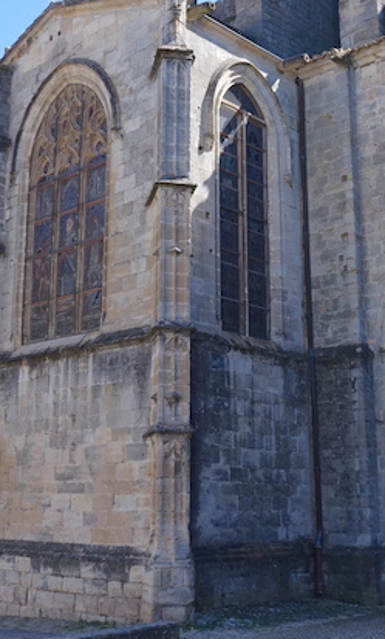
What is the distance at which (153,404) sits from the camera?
11464 millimetres

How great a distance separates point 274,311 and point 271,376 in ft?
3.32

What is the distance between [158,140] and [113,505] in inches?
185

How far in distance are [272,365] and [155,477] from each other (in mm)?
2715

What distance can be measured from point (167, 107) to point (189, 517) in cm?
513

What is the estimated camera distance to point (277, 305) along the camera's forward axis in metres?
13.5

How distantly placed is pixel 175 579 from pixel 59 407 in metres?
3.33

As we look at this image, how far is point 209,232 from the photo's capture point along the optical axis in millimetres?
12643

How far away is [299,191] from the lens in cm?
1433

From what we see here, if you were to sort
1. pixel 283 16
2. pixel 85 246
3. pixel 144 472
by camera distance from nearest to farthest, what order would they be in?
pixel 144 472 < pixel 85 246 < pixel 283 16

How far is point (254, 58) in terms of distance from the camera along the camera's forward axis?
14.0m

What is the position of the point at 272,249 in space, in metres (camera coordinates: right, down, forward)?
(1.17, -1.01, 13.73)

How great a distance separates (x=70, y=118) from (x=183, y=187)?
11.7 ft

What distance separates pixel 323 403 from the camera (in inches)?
531

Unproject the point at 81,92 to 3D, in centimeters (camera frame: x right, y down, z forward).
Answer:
(-173, -353, 1450)

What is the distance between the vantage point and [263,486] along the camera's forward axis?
12.6 m

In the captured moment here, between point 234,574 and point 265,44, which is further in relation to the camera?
point 265,44

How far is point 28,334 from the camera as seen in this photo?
14.4 metres

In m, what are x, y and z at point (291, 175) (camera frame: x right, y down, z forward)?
(1.49, -2.17, 14.18)

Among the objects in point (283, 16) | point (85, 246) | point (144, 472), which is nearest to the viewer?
point (144, 472)

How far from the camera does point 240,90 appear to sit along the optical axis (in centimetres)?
1375

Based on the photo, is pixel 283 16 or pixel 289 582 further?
pixel 283 16

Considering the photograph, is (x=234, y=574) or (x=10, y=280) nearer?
(x=234, y=574)
